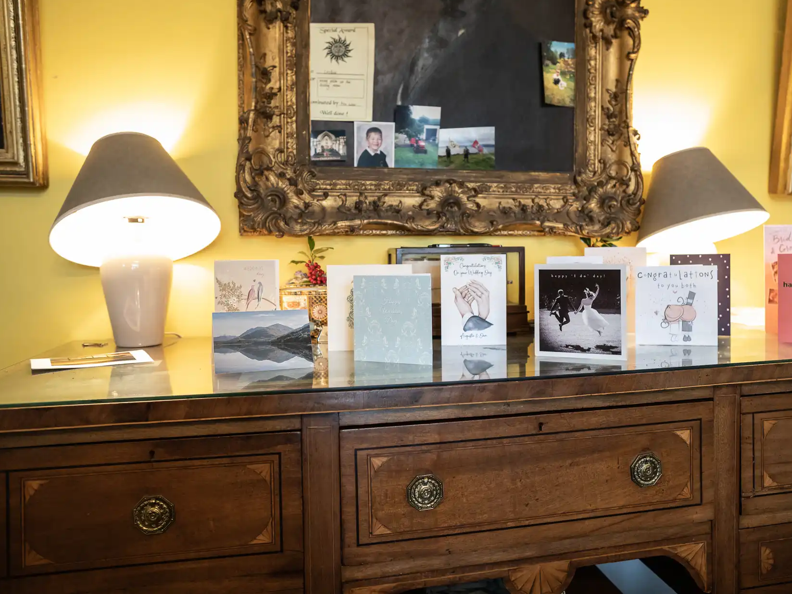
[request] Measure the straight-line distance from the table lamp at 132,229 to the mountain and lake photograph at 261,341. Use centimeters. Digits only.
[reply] 44.0
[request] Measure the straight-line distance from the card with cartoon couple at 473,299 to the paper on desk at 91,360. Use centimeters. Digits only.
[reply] 65.4
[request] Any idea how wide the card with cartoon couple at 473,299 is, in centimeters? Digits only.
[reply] 11.9
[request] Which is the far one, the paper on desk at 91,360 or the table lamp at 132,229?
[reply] table lamp
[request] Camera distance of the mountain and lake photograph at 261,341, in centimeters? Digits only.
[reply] 109.9
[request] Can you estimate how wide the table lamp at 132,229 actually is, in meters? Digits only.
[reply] 0.313
